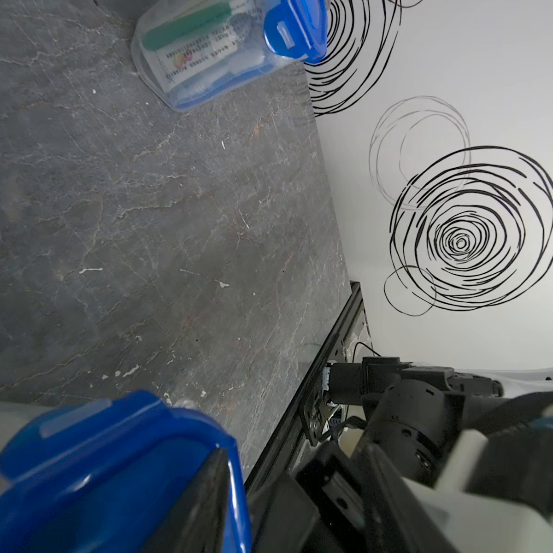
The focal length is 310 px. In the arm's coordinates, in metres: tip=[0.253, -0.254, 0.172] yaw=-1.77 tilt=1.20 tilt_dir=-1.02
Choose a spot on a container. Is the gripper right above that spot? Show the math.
Container: pixel (202, 44)
Where the gripper would land: (28, 409)
Offset right in the picture ~ 0.044 m
Offset up in the picture ~ 0.241 m
Picture right, in the arm's axes = (cos(yaw), sin(yaw)) = (cos(-1.77), sin(-1.77)) = (-0.198, -0.980)
Picture up, in the arm's axes = (-sin(yaw), cos(yaw)) = (0.980, -0.198)
Move = offset right * picture right + offset up * picture up = 0.044 * (-0.198, -0.980) + 0.241 * (0.980, -0.198) = (0.227, -0.091) m
Target = tip + move = (0.253, -0.254) + (0.227, -0.091) = (0.480, -0.345) m
Length of the move = sqrt(0.227**2 + (-0.091)**2) = 0.245 m
Lined up (within 0.02 m)? 0.245 >= 0.02, so no
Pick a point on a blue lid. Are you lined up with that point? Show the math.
Blue lid: pixel (294, 26)
Where the gripper would land: (28, 409)
Offset right in the picture ~ 0.055 m
Offset up in the picture ~ 0.227 m
Picture right, in the arm's axes = (cos(yaw), sin(yaw)) = (cos(-1.77), sin(-1.77)) = (-0.198, -0.980)
Picture up, in the arm's axes = (-sin(yaw), cos(yaw)) = (0.980, -0.198)
Move = offset right * picture right + offset up * picture up = 0.055 * (-0.198, -0.980) + 0.227 * (0.980, -0.198) = (0.212, -0.099) m
Target = tip + move = (0.253, -0.254) + (0.212, -0.099) = (0.465, -0.353) m
Length of the move = sqrt(0.212**2 + (-0.099)**2) = 0.234 m
Lined up (within 0.02 m)? 0.234 >= 0.02, so no
